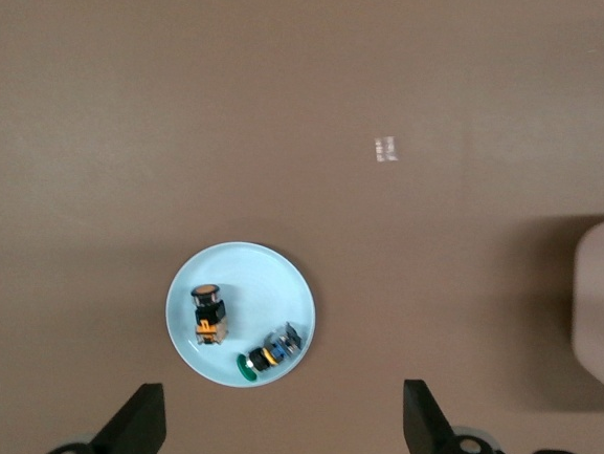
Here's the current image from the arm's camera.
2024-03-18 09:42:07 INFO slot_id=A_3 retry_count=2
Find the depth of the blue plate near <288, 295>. around 20.1 inches
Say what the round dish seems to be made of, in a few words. Smooth plastic or glazed ceramic
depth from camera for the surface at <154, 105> around 19.6 inches
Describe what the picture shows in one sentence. Seen from above, a pale blue plate holding two small mechanical-looking objects sits on a plain brown surface, with dark gripper fingers at the bottom edge and part of a pale rounded object at the right.
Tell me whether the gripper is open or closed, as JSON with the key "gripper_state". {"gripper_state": "open"}
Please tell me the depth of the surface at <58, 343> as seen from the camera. around 21.0 inches
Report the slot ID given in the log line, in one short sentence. The slot ID is A_3.
